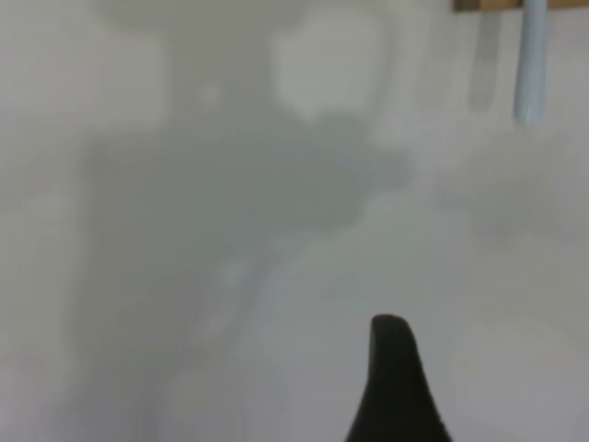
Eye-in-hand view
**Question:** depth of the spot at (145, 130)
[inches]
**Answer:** Its depth is about 11.6 inches.

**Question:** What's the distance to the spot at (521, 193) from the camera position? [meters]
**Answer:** 0.330 meters.

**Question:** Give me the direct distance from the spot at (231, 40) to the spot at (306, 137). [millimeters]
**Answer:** Looks like 62 millimeters.

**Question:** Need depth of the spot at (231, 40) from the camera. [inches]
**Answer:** Estimated at 11.4 inches.

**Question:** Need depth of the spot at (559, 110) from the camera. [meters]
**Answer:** Around 0.320 meters.

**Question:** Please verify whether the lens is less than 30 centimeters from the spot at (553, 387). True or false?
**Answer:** False.

